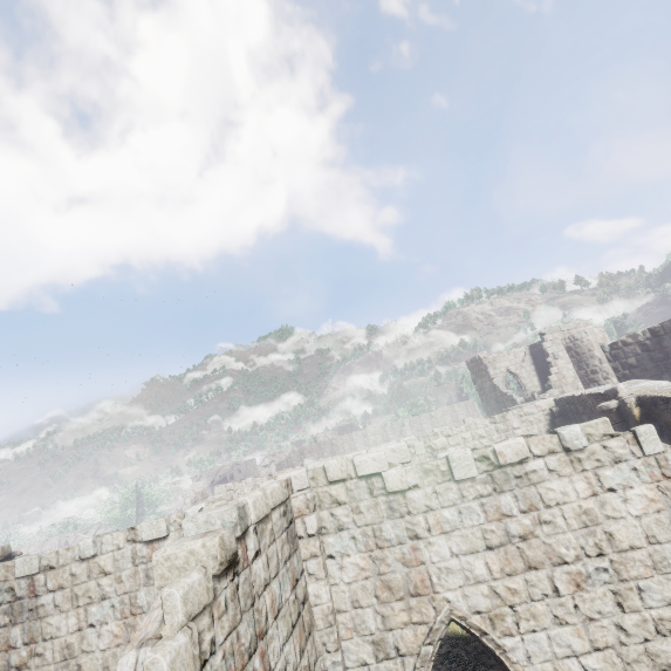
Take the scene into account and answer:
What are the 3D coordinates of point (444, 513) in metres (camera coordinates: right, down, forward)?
(1.95, 3.24, 6.76)

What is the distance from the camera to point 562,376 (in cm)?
2345

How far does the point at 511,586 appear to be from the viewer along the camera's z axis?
630 cm

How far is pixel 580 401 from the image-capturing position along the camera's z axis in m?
13.5

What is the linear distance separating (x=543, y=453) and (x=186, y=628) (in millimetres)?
6150

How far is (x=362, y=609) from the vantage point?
21.4 feet

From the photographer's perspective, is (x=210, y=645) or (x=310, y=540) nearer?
(x=210, y=645)

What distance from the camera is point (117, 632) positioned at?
7092 mm

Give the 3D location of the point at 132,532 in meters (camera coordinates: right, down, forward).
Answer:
(-4.18, 4.10, 7.58)

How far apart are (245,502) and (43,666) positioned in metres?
6.36

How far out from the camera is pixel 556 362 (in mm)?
23720

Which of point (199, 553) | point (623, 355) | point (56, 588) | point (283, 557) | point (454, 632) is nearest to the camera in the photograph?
point (199, 553)

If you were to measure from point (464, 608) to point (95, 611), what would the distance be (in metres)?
7.05

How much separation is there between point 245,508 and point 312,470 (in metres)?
2.51

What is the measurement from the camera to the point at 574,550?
6.30 m

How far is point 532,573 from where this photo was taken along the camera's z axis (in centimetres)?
630

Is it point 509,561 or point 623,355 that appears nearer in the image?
point 509,561

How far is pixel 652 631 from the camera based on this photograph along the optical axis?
5923 mm

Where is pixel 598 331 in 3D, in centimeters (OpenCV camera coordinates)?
(1207, -6, 1751)

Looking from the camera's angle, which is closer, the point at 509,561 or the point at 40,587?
the point at 509,561

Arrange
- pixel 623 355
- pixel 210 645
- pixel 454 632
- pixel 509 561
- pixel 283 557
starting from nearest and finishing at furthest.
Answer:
pixel 210 645 < pixel 283 557 < pixel 509 561 < pixel 454 632 < pixel 623 355

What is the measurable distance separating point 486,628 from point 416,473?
260 cm

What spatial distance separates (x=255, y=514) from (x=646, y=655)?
6444 mm
